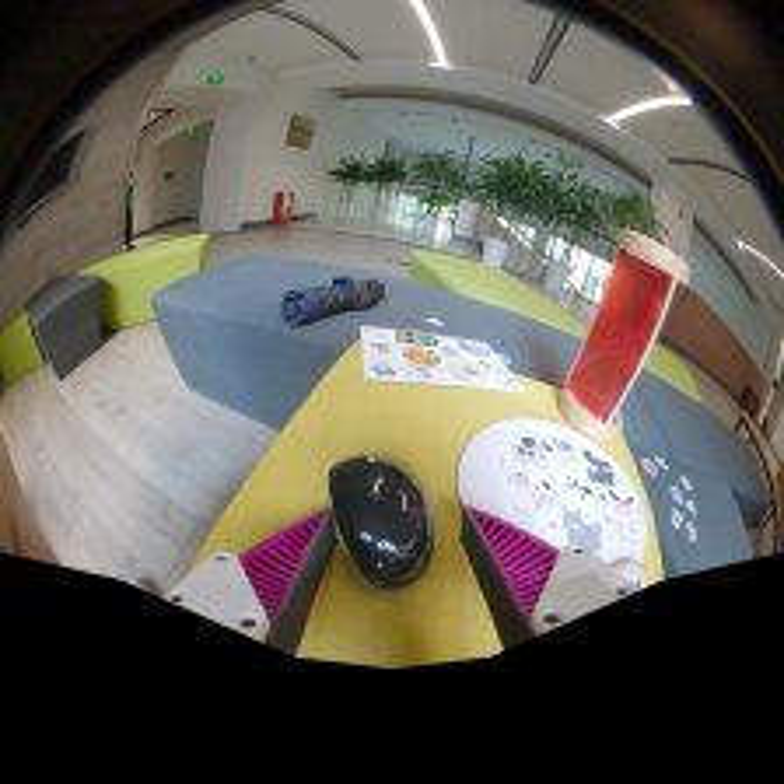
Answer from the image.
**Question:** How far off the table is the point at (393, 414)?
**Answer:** 0 millimetres

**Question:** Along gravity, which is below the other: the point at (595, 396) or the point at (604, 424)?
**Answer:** The point at (604, 424)

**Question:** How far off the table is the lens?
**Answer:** 195 millimetres

